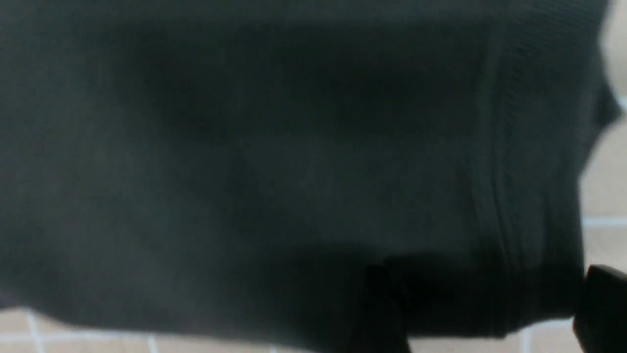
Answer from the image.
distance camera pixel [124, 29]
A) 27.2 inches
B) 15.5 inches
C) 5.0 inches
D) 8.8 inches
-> C) 5.0 inches
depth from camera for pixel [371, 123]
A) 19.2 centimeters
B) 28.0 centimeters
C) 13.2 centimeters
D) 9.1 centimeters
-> C) 13.2 centimeters
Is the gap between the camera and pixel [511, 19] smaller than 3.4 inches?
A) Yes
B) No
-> B) No
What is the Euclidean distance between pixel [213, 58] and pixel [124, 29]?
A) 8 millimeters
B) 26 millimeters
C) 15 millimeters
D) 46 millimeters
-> B) 26 millimeters
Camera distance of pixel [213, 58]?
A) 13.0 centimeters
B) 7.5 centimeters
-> A) 13.0 centimeters
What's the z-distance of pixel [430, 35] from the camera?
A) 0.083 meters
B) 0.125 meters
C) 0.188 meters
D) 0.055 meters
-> B) 0.125 meters
